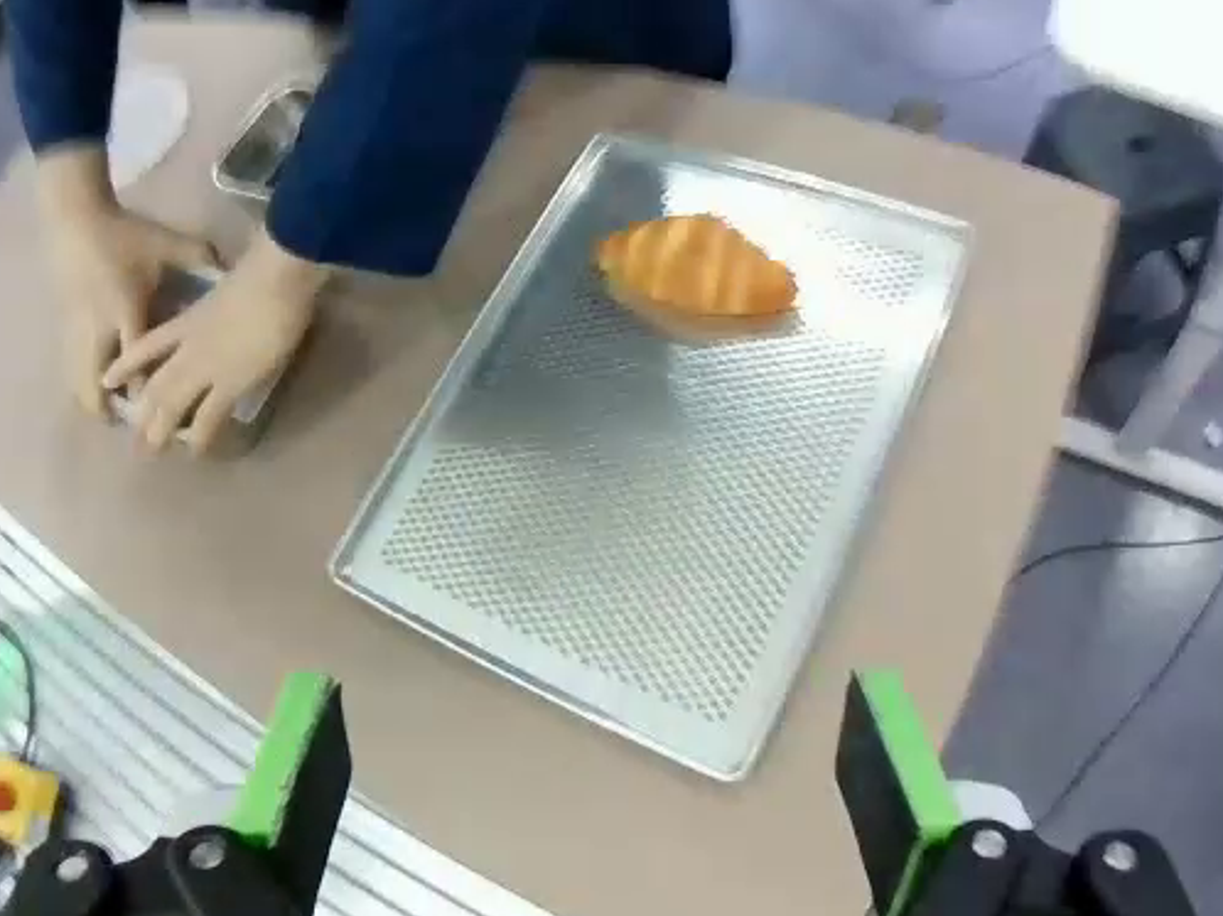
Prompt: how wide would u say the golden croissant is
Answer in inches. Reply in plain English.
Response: The golden croissant: about 2.8 in.

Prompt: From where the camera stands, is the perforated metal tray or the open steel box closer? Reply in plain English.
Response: It looks like the perforated metal tray is nearer.

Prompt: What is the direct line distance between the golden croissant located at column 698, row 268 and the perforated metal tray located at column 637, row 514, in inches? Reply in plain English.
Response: ~6.5 in

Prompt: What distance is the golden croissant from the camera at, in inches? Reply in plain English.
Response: Somewhere near 22.7 in.

